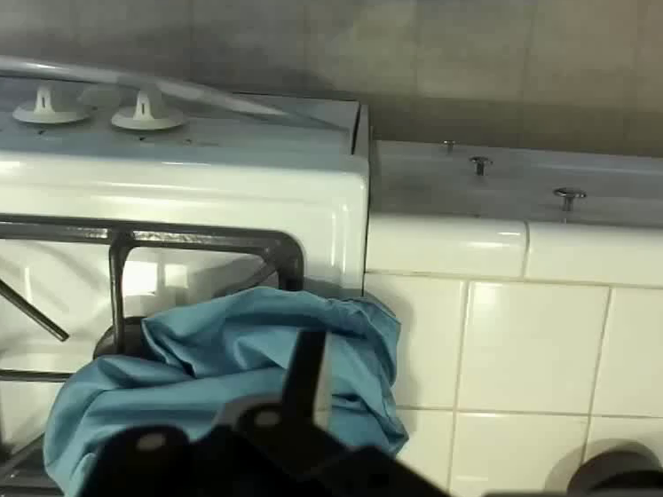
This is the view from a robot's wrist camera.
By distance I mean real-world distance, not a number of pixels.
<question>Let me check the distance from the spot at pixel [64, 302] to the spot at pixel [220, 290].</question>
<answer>The distance is about 126 mm.</answer>
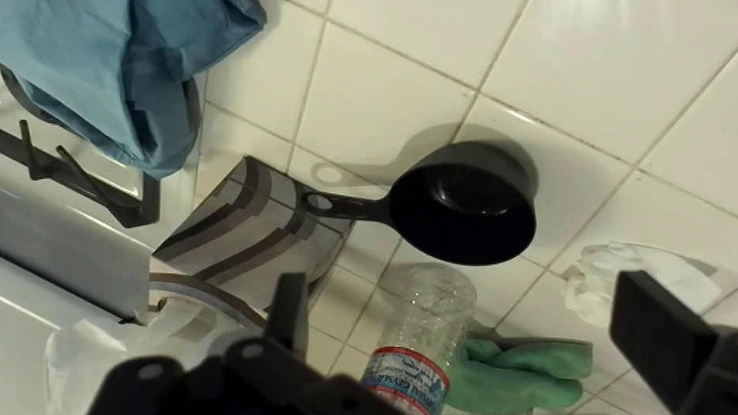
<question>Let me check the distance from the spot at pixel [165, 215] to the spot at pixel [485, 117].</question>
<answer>The distance is about 361 mm.</answer>
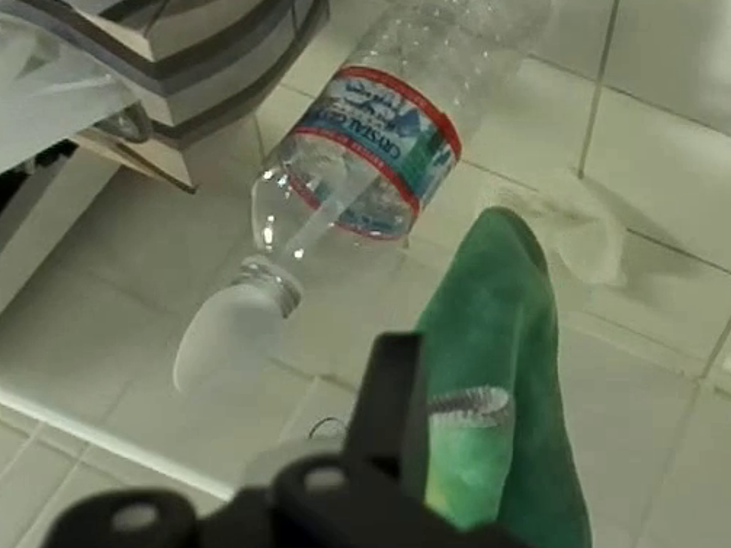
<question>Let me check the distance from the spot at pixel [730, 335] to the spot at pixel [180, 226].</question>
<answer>The distance is about 381 mm.</answer>
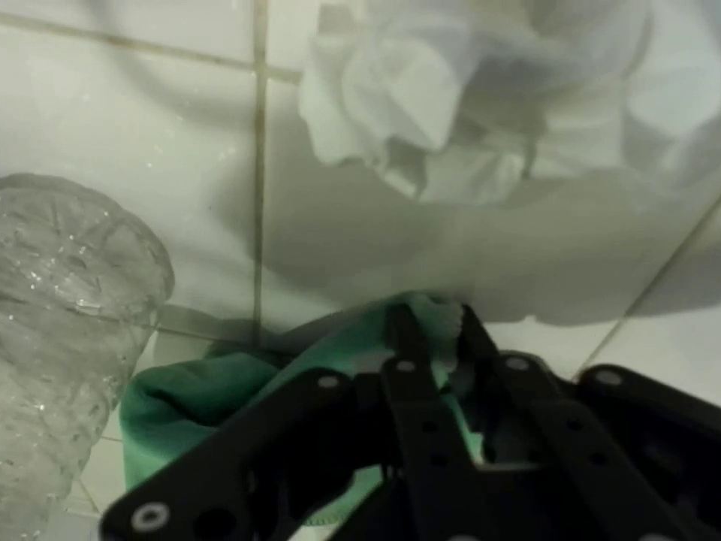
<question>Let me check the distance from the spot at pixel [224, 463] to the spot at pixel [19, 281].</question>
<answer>The distance is about 85 mm.</answer>
